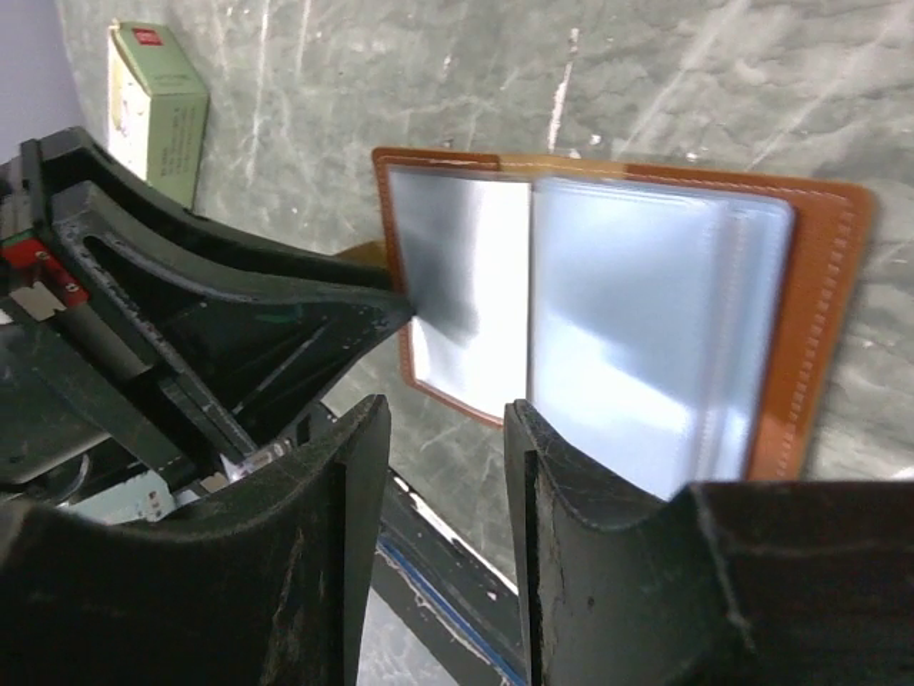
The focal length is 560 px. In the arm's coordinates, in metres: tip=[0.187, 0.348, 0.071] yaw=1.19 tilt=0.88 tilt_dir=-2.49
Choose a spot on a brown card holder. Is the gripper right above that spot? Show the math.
Brown card holder: at (833, 210)
Where the gripper would land: (577, 339)
Error right in the picture ≈ 0.059 m
Error up in the picture ≈ 0.053 m
Picture right, in the arm's axes = (cos(yaw), sin(yaw)) = (cos(1.19), sin(1.19)) = (0.372, 0.928)
Picture up, in the arm's axes = (-sin(yaw), cos(yaw)) = (-0.928, 0.372)
Move = error right × picture right + error up × picture up = 0.059 × (0.372, 0.928) + 0.053 × (-0.928, 0.372) = (-0.027, 0.074) m
Target = tip + move = (0.187, 0.348) + (-0.027, 0.074) = (0.160, 0.422) m
Length of the move = √((-0.027)² + 0.074²) = 0.079 m
Lined up (within 0.02 m)? 0.079 ≥ 0.02, so no
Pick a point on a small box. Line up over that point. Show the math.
Small box: at (157, 92)
Where the gripper would land: (577, 339)
Error right in the picture ≈ -0.258 m
Error up in the picture ≈ 0.063 m
Picture right, in the arm's axes = (cos(yaw), sin(yaw)) = (cos(1.19), sin(1.19)) = (0.372, 0.928)
Picture up, in the arm's axes = (-sin(yaw), cos(yaw)) = (-0.928, 0.372)
Move = error right × picture right + error up × picture up = -0.258 × (0.372, 0.928) + 0.063 × (-0.928, 0.372) = (-0.154, -0.216) m
Target = tip + move = (0.187, 0.348) + (-0.154, -0.216) = (0.033, 0.132) m
Length of the move = √((-0.154)² + (-0.216)²) = 0.265 m
Lined up already (within 0.02 m)? 0.265 ≥ 0.02, so no
